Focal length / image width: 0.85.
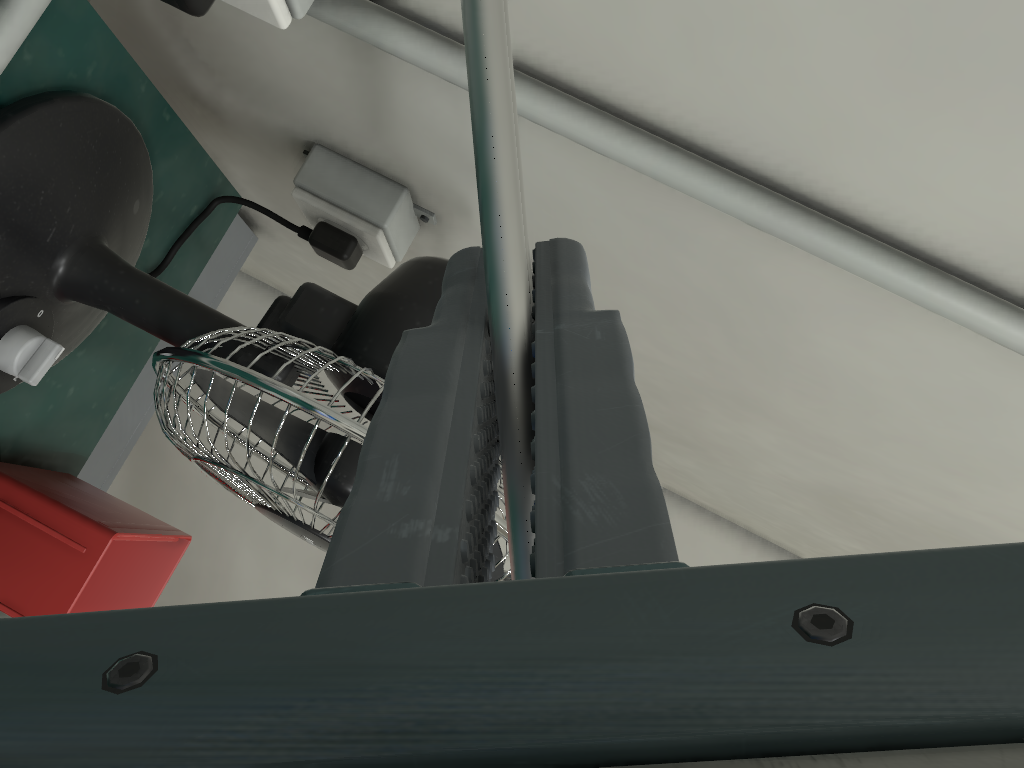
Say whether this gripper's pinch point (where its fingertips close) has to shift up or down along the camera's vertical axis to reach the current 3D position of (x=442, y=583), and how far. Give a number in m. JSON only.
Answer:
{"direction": "down", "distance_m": 0.045}

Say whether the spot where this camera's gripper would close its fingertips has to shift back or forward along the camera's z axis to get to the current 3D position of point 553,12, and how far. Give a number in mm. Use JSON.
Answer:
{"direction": "forward", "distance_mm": 186}

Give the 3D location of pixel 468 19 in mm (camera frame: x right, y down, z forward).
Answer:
(-8, -67, 161)

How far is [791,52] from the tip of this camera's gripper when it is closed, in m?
0.202

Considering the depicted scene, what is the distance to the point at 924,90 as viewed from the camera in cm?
32.5

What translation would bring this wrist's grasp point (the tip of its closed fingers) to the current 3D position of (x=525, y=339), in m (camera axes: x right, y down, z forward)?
(0.000, 0.014, -0.048)

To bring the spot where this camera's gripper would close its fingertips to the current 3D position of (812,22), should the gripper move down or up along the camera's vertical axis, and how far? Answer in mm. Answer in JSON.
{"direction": "up", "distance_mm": 111}

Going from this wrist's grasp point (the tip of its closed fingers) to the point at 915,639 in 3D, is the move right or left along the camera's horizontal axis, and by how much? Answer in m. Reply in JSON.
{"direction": "right", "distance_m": 0.030}

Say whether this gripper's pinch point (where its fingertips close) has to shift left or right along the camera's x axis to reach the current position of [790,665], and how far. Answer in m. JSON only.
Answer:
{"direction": "right", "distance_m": 0.019}

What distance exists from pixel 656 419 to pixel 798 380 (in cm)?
39.2

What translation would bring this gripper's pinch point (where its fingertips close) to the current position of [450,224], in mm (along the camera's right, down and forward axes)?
(-55, -116, 548)

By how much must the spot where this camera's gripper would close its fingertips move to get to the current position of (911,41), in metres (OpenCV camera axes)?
(0.138, -0.098, 0.098)

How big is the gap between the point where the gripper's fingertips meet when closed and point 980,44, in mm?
199

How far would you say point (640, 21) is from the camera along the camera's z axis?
14.53 inches

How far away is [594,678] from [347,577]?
4.0 cm

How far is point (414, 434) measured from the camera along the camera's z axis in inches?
4.98

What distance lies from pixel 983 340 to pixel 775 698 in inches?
19.01

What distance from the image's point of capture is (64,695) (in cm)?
7.4

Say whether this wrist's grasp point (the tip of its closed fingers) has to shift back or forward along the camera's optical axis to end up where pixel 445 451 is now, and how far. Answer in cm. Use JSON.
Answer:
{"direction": "back", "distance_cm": 8.5}

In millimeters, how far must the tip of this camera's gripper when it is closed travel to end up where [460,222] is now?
544
